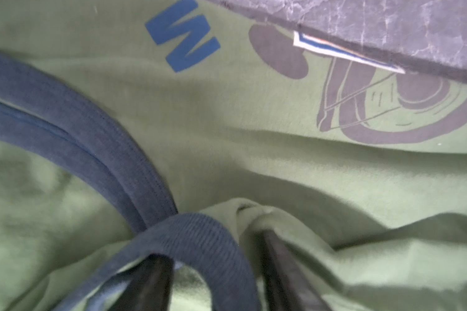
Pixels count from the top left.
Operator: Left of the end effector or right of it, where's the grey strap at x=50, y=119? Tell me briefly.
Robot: To line up with the grey strap at x=50, y=119, the gripper must shift left.
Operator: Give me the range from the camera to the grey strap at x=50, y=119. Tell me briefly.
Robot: The estimated depth of the grey strap at x=50, y=119 from the camera is 10.0 cm.
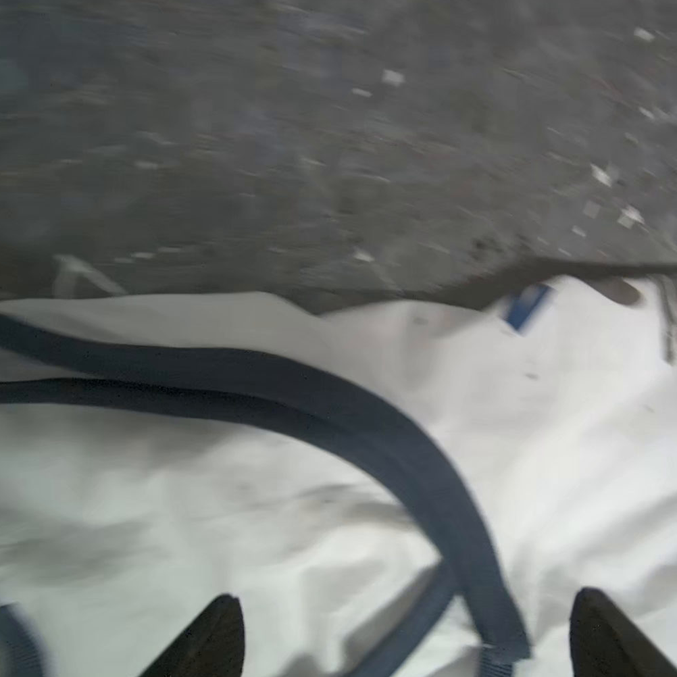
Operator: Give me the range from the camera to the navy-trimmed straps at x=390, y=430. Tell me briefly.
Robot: The estimated depth of the navy-trimmed straps at x=390, y=430 from the camera is 20.2 cm.
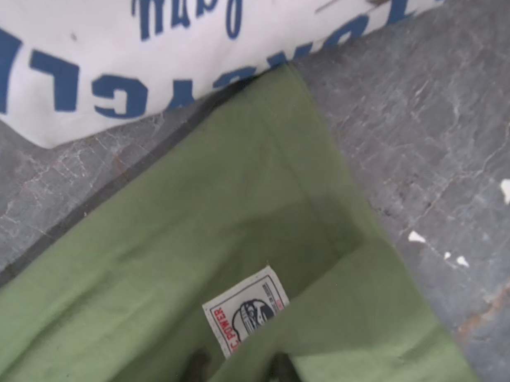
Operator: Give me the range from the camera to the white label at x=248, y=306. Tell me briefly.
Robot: The estimated depth of the white label at x=248, y=306 from the camera is 13.9 cm.
